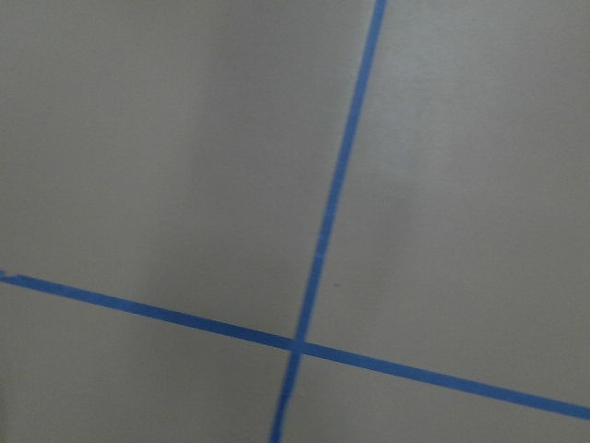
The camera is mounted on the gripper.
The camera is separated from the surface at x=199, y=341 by 356mm.
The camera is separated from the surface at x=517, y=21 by 382mm.
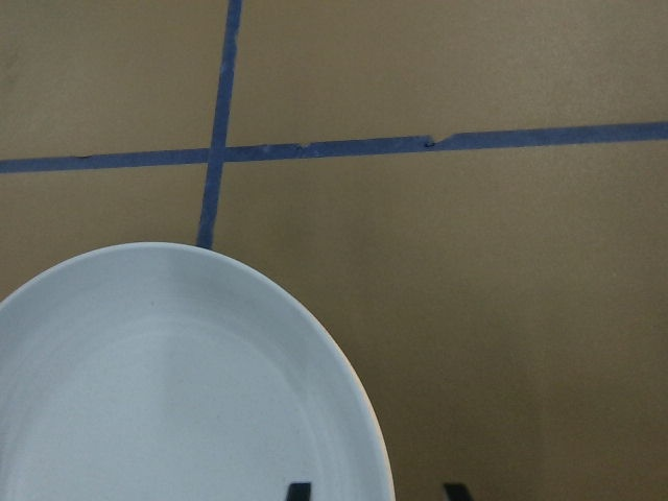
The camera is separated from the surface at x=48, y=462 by 245mm.
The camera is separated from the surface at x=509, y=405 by 220mm.
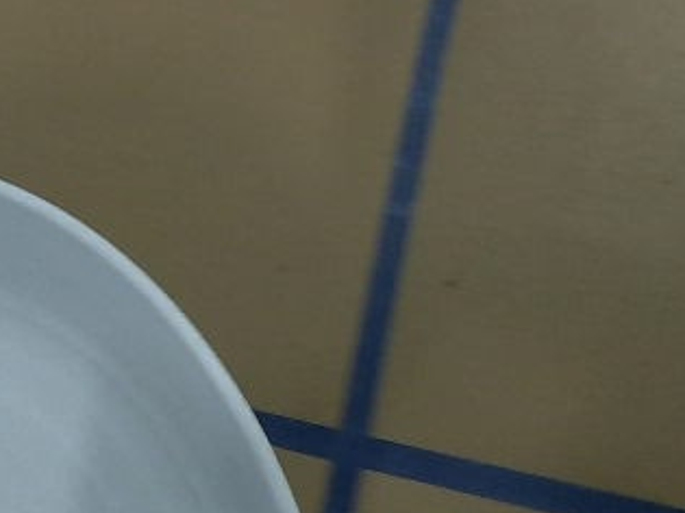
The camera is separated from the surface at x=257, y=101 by 345mm.
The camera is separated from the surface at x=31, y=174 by 353mm.
